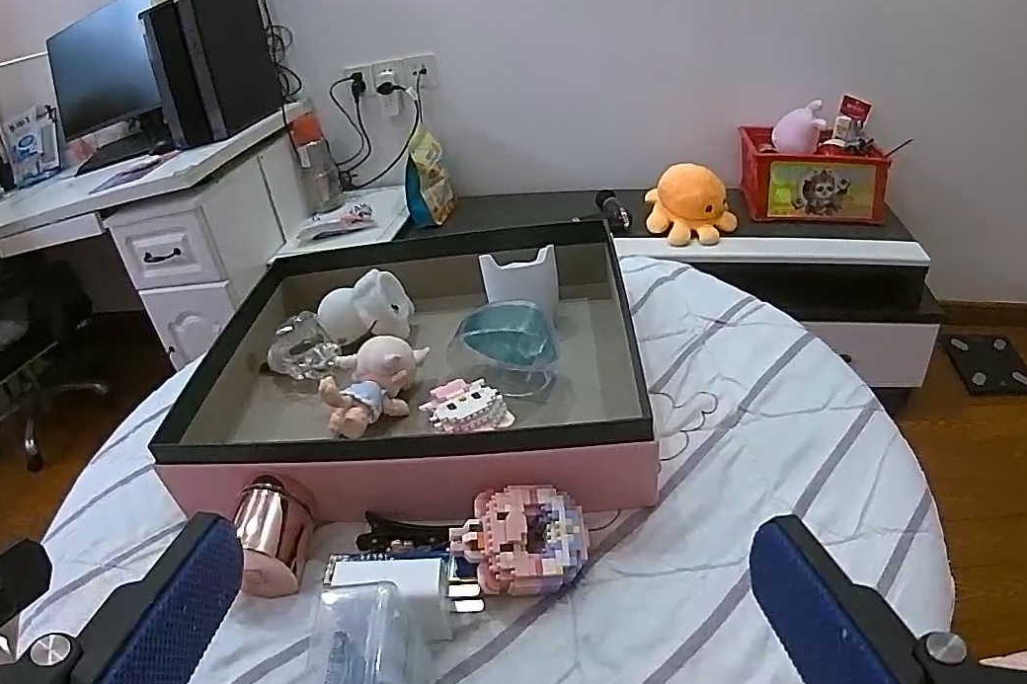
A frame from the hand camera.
Q: The pink brick model at (522, 538) — how wide is it in reality?
A: 6.3 centimetres.
